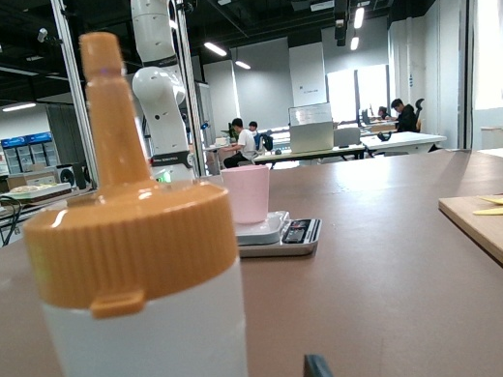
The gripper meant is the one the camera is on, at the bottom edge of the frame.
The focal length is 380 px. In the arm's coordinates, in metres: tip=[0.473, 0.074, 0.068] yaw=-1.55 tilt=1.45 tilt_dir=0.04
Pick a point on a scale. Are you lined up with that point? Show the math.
Scale: pixel (281, 236)
Where the gripper would land, going straight down: below the image
Error right in the image ≈ 0.074 m
Error up in the image ≈ 0.385 m
Image right, in the arm's axes = (cos(yaw), sin(yaw)) = (cos(-1.55), sin(-1.55)) = (0.021, -1.000)
Image up, in the arm's axes = (-sin(yaw), cos(yaw)) = (1.000, 0.021)
Move = error right * image right + error up * image up = 0.074 * (0.021, -1.000) + 0.385 * (1.000, 0.021) = (0.387, -0.066) m
Goal = tip + move = (0.473, 0.074) + (0.387, -0.066) = (0.860, 0.008) m
Distance to move = sqrt(0.387^2 + (-0.066)^2) = 0.393 m
Lined up (within 0.02 m)? 0.393 >= 0.02, so no
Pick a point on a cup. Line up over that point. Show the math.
Cup: pixel (246, 183)
Where the gripper would land, going straight down: below the image
Error right in the image ≈ 0.035 m
Error up in the image ≈ 0.406 m
Image right, in the arm's axes = (cos(yaw), sin(yaw)) = (cos(-1.55), sin(-1.55)) = (0.021, -1.000)
Image up, in the arm's axes = (-sin(yaw), cos(yaw)) = (1.000, 0.021)
Move = error right * image right + error up * image up = 0.035 * (0.021, -1.000) + 0.406 * (1.000, 0.021) = (0.407, -0.026) m
Goal = tip + move = (0.473, 0.074) + (0.407, -0.026) = (0.880, 0.048) m
Distance to move = sqrt(0.407^2 + (-0.026)^2) = 0.408 m
Lined up before the move (within 0.02 m)? 0.408 >= 0.02, so no
